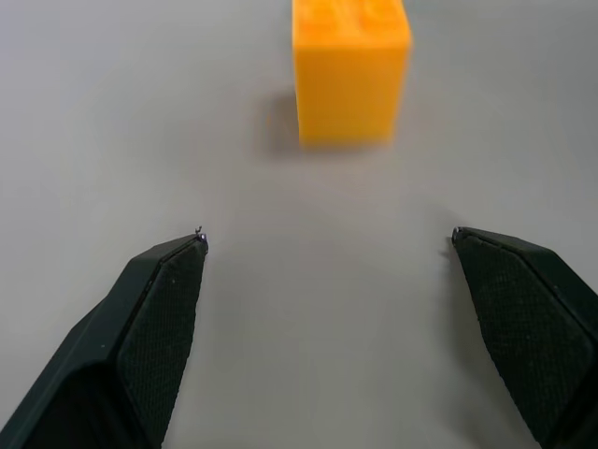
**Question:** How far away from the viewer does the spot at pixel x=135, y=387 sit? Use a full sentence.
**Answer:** The z-distance from the camera to the spot at pixel x=135, y=387 is 0.060 metres.

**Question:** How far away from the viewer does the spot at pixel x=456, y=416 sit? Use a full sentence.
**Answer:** The z-distance from the camera to the spot at pixel x=456, y=416 is 0.081 metres.

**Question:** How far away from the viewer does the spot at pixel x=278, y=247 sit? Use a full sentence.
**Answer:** The z-distance from the camera to the spot at pixel x=278, y=247 is 0.103 metres.

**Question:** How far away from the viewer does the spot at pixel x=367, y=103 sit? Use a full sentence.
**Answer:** The z-distance from the camera to the spot at pixel x=367, y=103 is 0.107 metres.

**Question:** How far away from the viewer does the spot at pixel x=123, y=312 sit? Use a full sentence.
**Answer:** The z-distance from the camera to the spot at pixel x=123, y=312 is 0.062 metres.

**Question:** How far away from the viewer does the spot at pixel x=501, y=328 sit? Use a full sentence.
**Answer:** The z-distance from the camera to the spot at pixel x=501, y=328 is 0.078 metres.

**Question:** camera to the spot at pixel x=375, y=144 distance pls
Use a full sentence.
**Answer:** The spot at pixel x=375, y=144 lies at roughly 0.118 metres from the camera.

